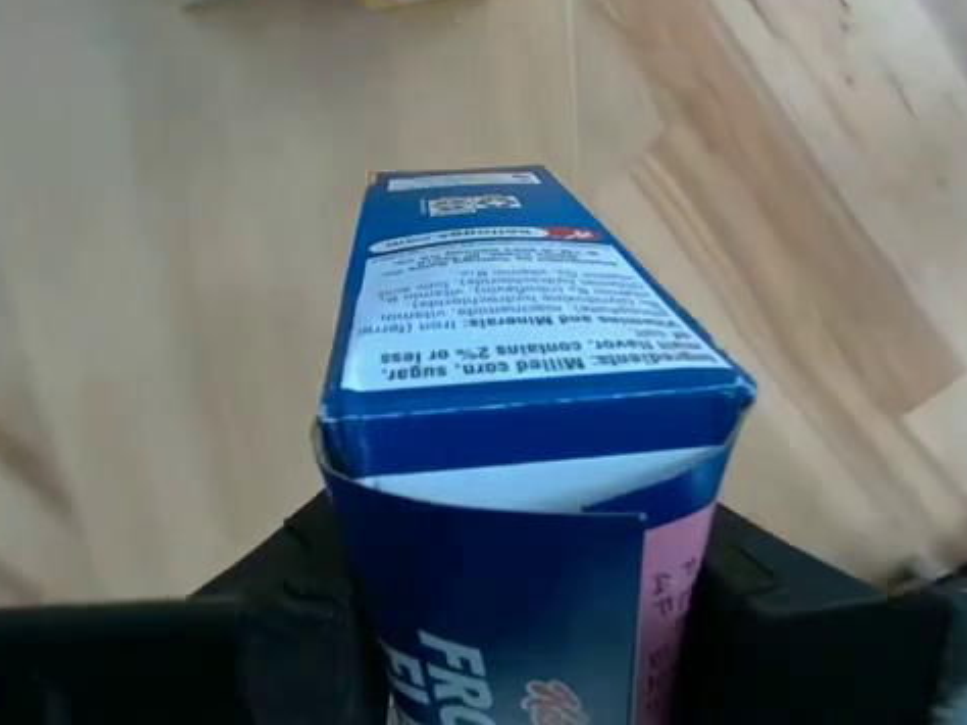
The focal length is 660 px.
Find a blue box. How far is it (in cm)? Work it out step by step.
Pixel: (531, 427)
Edges: (316, 414), (714, 498)
Size in the image = sqrt((714 - 316)^2 + (498 - 414)^2) = 407 px
Actual size ≈ 3.9 cm
Distance from the camera = focal length * actual size / size in the image = 660 * 3.9 / 407 = 6.3 cm
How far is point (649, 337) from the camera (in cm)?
6.8
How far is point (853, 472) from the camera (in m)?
0.298
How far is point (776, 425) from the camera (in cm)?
29.0
